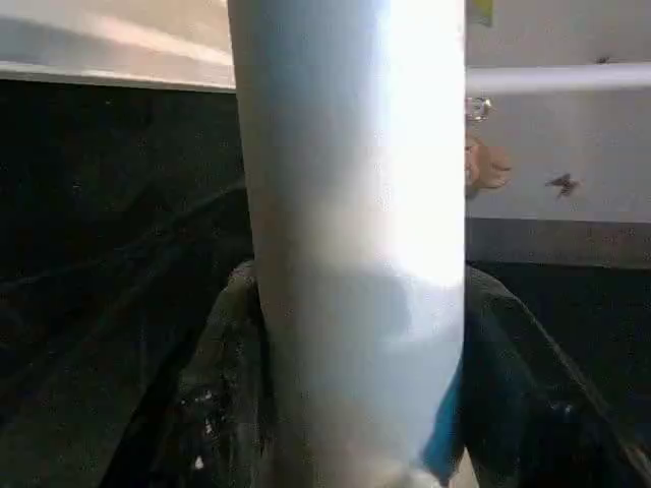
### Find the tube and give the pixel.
(352, 202)

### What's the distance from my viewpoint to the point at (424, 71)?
Close to 2.5in.

